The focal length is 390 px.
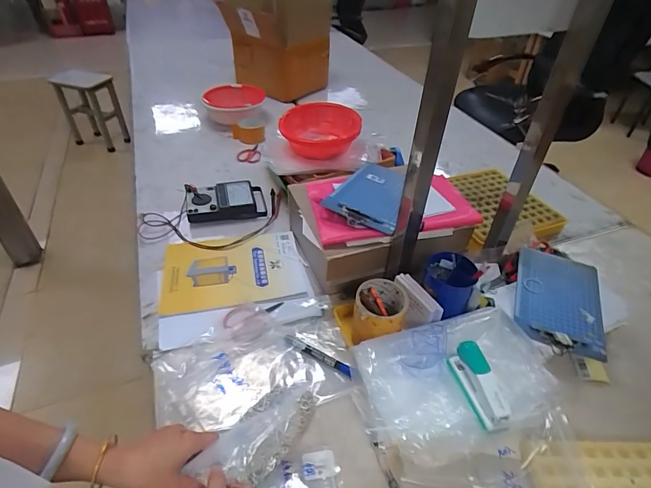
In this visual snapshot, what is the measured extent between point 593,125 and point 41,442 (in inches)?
91.47

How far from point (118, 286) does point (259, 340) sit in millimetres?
1576

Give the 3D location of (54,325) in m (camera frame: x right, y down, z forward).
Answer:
(-1.215, 0.366, 1.762)

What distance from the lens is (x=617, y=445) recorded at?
0.571 metres

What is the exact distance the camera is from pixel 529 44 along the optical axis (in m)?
2.325

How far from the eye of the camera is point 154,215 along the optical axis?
0.959m

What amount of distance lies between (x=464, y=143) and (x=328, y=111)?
475 millimetres

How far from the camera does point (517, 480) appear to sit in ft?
1.741

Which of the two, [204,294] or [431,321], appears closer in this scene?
[431,321]

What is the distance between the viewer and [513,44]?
6.882ft

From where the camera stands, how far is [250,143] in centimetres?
129.7

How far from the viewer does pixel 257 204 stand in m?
1.017

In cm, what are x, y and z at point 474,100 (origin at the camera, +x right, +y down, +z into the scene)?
(91.7, -88.5, 243.1)

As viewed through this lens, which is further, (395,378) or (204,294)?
(204,294)

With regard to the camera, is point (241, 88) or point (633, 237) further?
point (241, 88)

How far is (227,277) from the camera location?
822 millimetres

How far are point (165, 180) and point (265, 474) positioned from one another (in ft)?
2.779

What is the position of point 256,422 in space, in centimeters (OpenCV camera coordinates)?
(-9.0, 23.2, 51.2)

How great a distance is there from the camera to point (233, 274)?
82.9 cm

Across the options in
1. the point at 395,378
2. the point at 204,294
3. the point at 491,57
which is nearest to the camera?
the point at 395,378

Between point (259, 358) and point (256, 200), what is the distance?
0.473 meters

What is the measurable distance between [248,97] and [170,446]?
1301mm

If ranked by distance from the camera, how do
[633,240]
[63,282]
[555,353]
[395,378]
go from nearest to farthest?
[395,378]
[555,353]
[633,240]
[63,282]
